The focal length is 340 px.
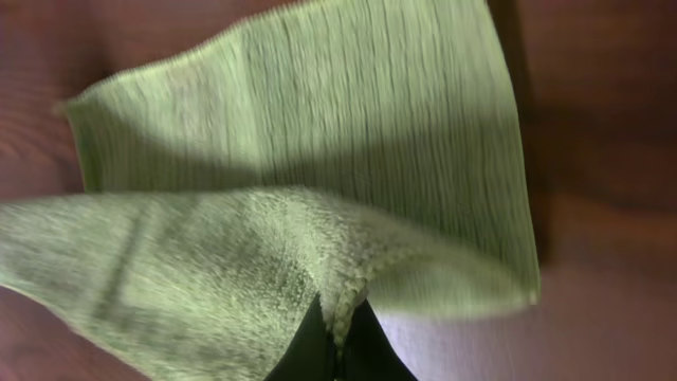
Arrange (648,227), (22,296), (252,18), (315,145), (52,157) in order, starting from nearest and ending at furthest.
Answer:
(648,227) → (315,145) → (252,18) → (52,157) → (22,296)

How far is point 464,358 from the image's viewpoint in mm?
148

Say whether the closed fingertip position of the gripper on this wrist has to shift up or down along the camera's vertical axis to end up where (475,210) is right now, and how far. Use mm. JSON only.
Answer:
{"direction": "up", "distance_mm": 26}

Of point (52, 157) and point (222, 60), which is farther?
point (52, 157)

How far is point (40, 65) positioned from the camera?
0.311 m

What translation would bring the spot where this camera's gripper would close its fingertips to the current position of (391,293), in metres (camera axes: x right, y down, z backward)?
(0.025, 0.012, -0.058)

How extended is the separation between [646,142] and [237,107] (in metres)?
0.185

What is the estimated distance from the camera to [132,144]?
9.68 inches

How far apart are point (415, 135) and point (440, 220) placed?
0.126 ft

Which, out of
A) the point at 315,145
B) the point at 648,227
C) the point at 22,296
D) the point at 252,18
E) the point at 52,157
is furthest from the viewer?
the point at 22,296

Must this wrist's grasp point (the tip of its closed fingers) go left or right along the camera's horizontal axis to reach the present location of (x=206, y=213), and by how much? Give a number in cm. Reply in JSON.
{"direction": "left", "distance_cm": 7.3}

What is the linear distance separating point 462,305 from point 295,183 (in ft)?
0.322

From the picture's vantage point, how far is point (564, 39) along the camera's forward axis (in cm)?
12.7

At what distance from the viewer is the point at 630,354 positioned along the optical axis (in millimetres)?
121

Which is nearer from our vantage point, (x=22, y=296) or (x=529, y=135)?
(x=529, y=135)

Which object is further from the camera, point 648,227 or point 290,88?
point 290,88

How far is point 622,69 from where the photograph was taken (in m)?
0.119

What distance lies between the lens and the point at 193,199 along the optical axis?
0.690ft

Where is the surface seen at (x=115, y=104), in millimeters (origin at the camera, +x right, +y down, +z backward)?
(-163, -63, -252)

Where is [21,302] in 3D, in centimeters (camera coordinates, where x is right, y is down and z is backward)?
(-32.2, 11.6, -35.0)

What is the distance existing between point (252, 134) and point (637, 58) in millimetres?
170

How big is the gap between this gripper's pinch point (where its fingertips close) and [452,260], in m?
0.064

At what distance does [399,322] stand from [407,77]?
0.367 feet

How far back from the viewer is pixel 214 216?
194mm

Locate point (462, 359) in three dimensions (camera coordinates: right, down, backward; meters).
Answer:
(0.055, 0.074, -0.148)

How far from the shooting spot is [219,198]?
200 millimetres

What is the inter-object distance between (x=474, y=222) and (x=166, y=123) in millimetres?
199
